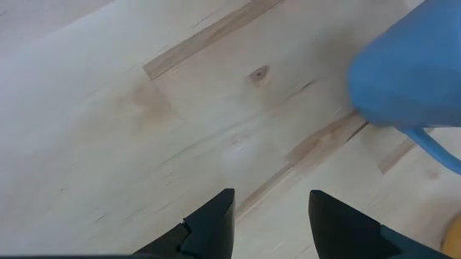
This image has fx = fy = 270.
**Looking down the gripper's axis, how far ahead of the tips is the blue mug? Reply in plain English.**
Measured along the approach axis, the fingertips are short of the blue mug by 6.2 centimeters.

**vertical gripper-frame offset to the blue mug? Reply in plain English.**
In the wrist view, the vertical jog that puts the tool tip in line with the blue mug is 4.6 centimeters up.

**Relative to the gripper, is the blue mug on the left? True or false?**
False.

